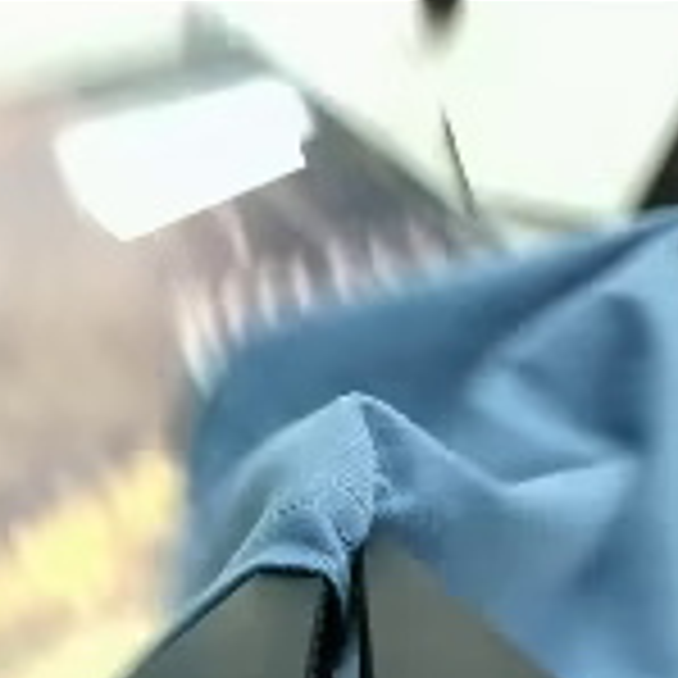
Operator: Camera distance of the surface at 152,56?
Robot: 1.31 m
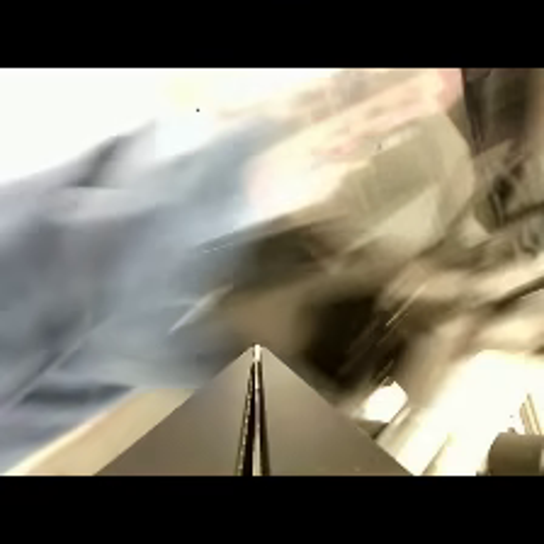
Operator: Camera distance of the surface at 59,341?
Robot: 0.39 m
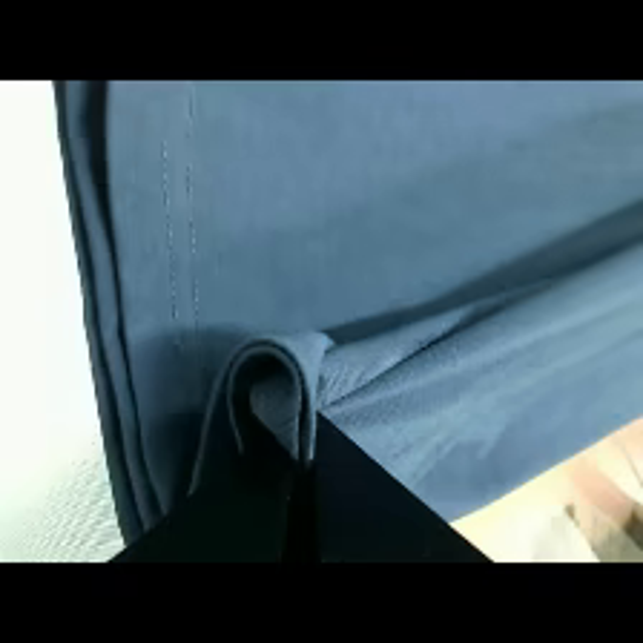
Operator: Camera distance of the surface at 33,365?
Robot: 0.16 m
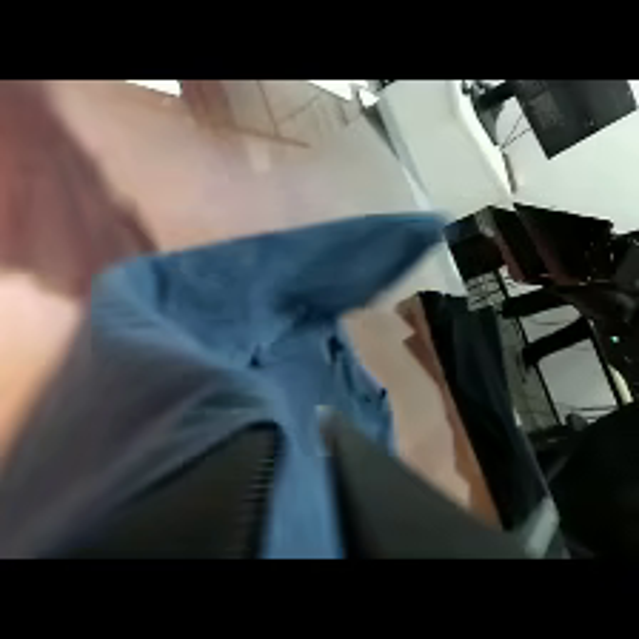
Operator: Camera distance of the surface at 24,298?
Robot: 0.39 m
